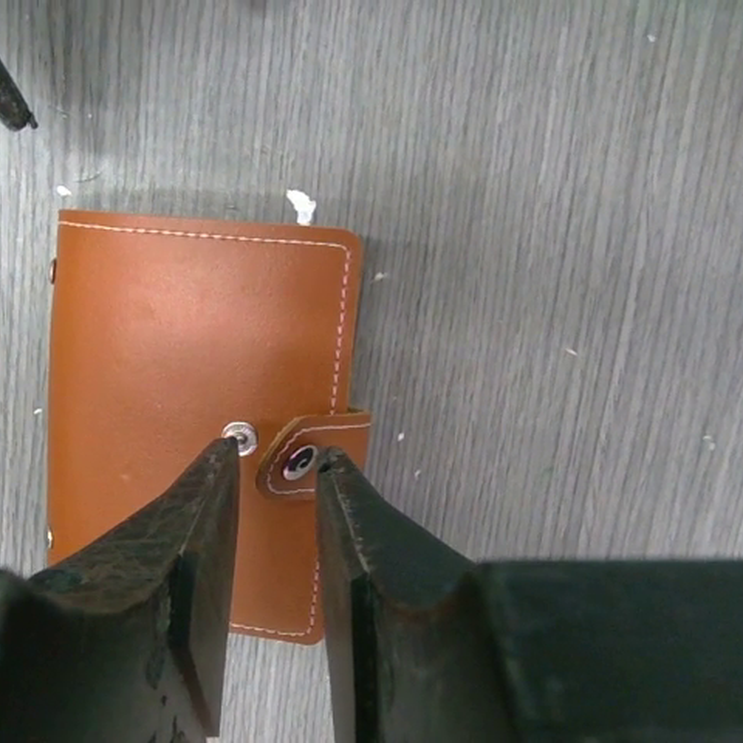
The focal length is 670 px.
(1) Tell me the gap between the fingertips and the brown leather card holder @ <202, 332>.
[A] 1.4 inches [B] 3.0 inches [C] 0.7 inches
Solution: [A]
